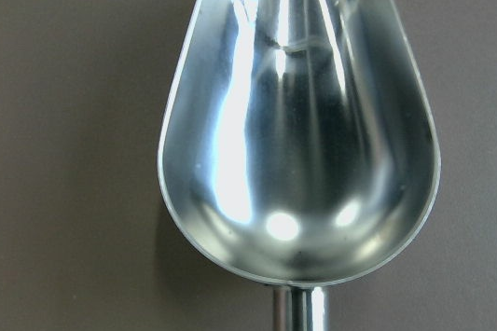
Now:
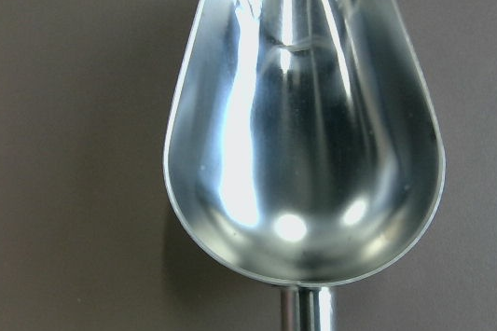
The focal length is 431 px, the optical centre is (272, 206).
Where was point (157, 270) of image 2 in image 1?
[153, 268]
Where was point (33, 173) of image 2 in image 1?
[31, 163]
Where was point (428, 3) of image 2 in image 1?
[440, 8]
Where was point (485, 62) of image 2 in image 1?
[495, 71]
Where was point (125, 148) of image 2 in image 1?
[126, 142]
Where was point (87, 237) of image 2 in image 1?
[83, 230]
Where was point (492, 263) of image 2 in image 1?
[495, 274]
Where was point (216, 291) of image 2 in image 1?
[213, 291]
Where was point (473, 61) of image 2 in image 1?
[483, 68]
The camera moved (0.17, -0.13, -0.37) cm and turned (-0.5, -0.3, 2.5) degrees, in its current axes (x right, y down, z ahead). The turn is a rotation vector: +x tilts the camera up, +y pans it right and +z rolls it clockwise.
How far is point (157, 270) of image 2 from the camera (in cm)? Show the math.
Match in image 1: (153, 268)
Lens distortion: small
Without the rotation = (153, 268) rotated by (0.5, 0.3, -2.5) degrees = (158, 269)
Disparity in x = 158 - 157 = 1 px, too small to triangulate
Depth ~ 18.8 cm
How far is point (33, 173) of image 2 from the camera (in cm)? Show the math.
Match in image 1: (31, 163)
Lens distortion: small
Without the rotation = (31, 163) rotated by (0.5, 0.3, -2.5) degrees = (32, 170)
Disparity in y = 170 - 173 = -3 px, too small to triangulate
Depth ~ 19.4 cm
